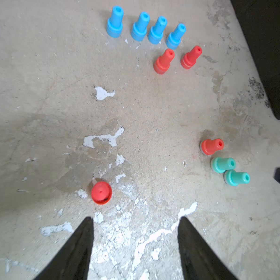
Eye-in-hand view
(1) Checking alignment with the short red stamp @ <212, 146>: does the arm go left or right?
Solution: right
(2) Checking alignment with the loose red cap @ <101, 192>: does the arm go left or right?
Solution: left
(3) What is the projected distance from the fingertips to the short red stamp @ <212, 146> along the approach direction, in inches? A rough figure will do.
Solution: roughly 6 in
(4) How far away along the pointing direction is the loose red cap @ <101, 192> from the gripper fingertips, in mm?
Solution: roughly 89 mm
